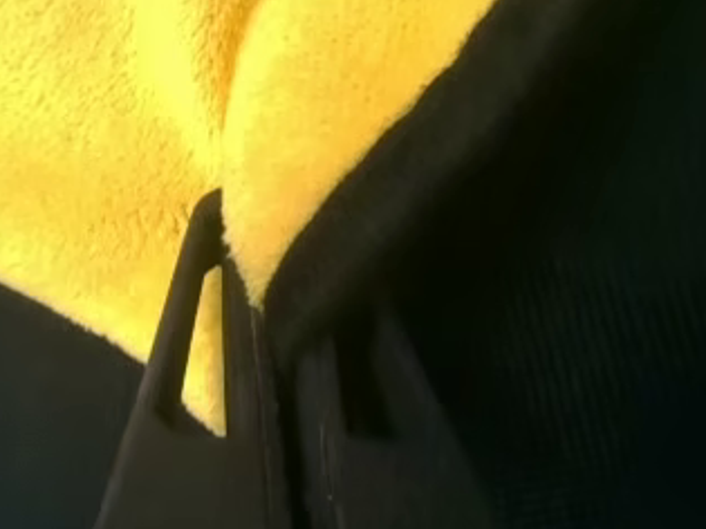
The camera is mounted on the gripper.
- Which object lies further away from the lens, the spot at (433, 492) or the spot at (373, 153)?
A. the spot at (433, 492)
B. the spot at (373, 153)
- B
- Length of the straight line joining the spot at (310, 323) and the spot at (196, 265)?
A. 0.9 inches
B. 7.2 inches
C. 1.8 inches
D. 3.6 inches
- A
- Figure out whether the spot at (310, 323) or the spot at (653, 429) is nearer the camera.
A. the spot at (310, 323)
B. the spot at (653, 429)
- A
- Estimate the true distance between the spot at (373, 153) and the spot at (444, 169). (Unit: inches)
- 0.4 inches.
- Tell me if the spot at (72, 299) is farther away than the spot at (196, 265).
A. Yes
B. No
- A
